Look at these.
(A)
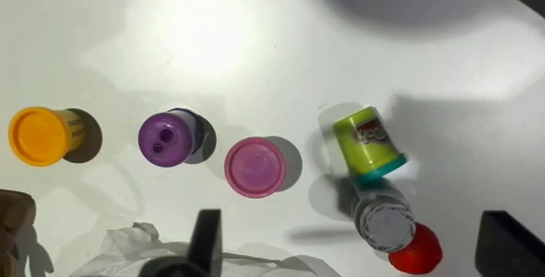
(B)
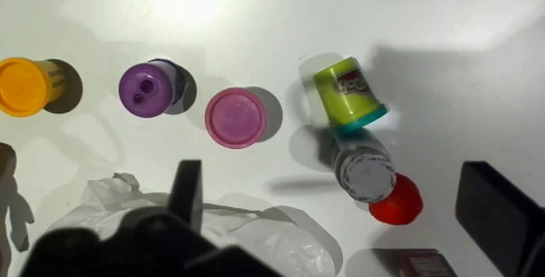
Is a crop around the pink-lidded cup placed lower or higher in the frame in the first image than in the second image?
Lower.
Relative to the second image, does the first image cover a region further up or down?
Up.
